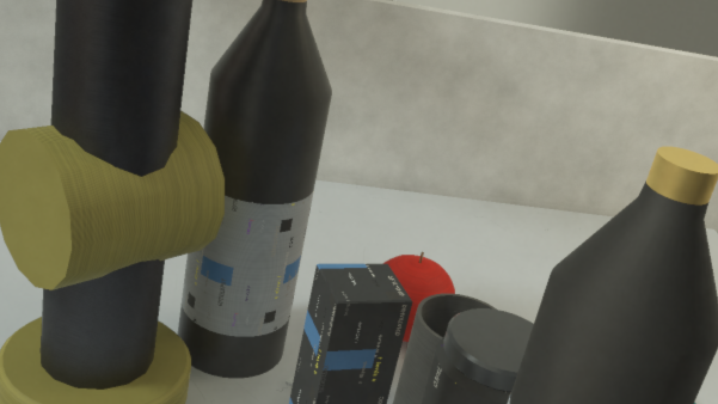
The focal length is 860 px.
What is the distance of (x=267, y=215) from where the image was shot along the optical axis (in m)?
0.626

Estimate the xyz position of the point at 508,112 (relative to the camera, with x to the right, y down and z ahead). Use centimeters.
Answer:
(18.3, -10.9, 104.9)

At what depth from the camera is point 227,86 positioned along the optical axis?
59.3cm

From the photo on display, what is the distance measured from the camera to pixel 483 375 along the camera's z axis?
0.518 meters

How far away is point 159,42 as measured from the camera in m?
0.501

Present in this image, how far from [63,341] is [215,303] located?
118mm

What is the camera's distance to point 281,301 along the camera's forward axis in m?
0.674

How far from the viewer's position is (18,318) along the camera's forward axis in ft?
2.309

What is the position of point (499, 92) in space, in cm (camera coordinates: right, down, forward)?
(17.0, -13.2, 103.6)

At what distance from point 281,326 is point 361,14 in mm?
424

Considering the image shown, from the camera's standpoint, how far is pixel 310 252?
35.01 inches

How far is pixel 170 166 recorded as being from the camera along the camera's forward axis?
54.8 centimetres

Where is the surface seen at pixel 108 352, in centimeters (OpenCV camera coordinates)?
(-16.6, 10.0, 58.2)

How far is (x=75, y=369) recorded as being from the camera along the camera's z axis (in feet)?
1.920
